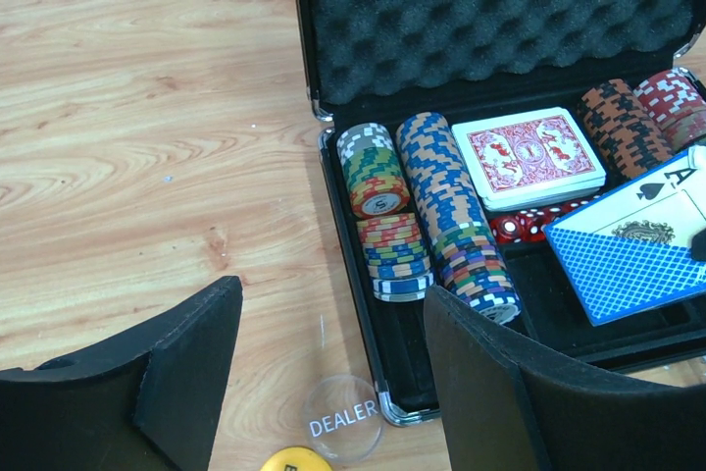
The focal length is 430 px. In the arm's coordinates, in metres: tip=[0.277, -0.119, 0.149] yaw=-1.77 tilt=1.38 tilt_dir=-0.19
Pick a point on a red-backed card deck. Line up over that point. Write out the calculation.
Red-backed card deck: at (535, 167)
Where the gripper would land: (340, 372)
Error right in the image ≈ 0.137 m
Error up in the image ≈ 0.135 m
Image right, in the arm's axes = (cos(yaw), sin(yaw)) = (cos(-1.77), sin(-1.77)) = (-0.198, -0.980)
Image up, in the arm's axes = (-sin(yaw), cos(yaw)) = (0.980, -0.198)
Move = error right * image right + error up * image up = 0.137 * (-0.198, -0.980) + 0.135 * (0.980, -0.198) = (0.105, -0.161) m
Goal = tip + move = (0.277, -0.119) + (0.105, -0.161) = (0.382, -0.280) m
Length of the move = sqrt(0.105^2 + (-0.161)^2) = 0.192 m
Lined up to begin with (within 0.02 m)? 0.192 >= 0.02, so no
